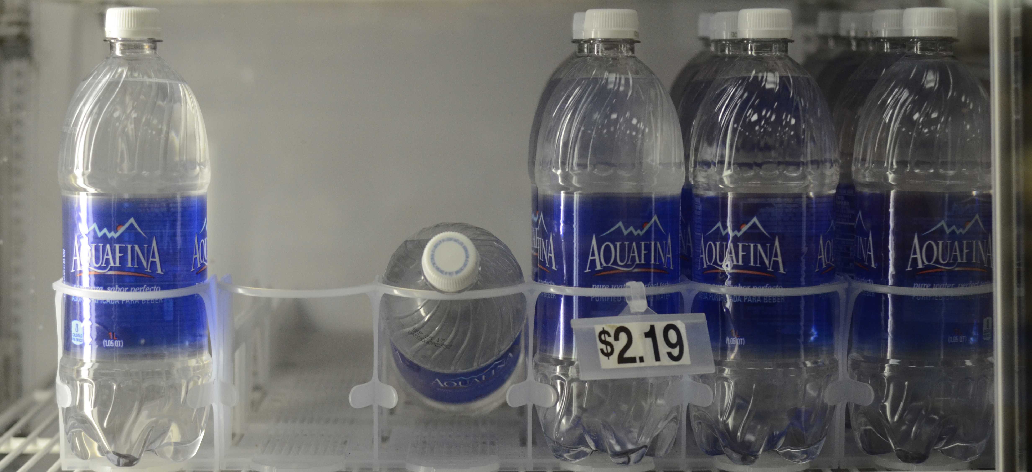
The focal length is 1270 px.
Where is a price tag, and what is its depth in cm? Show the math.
Location: (642, 346)
Opposite edges: (574, 347), (709, 344)
Size in the image = √((709 − 574)² + (347 − 344)²) = 135 px
True size ≈ 7.4 cm
Distance from the camera = focal length × true size ÷ size in the image = 1270 × 7.4 ÷ 135 = 69.6 cm
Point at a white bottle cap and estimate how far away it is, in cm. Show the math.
Location: (450, 261)
Opposite edges: (445, 231), (456, 290)
Size in the image = √((456 − 445)² + (290 − 231)²) = 60 px
True size ≈ 3.3 cm
Distance from the camera = focal length × true size ÷ size in the image = 1270 × 3.3 ÷ 60 = 69.8 cm
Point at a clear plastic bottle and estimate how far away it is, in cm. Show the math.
Location: (133, 253)
Opposite edges: (133, 8), (133, 464)
Size in the image = 464 − 8 = 456 px
True size ≈ 26.1 cm
Distance from the camera = focal length × true size ÷ size in the image = 1270 × 26.1 ÷ 456 = 72.7 cm
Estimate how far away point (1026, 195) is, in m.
0.657
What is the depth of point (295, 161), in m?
0.862
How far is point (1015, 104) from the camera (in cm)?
65.8
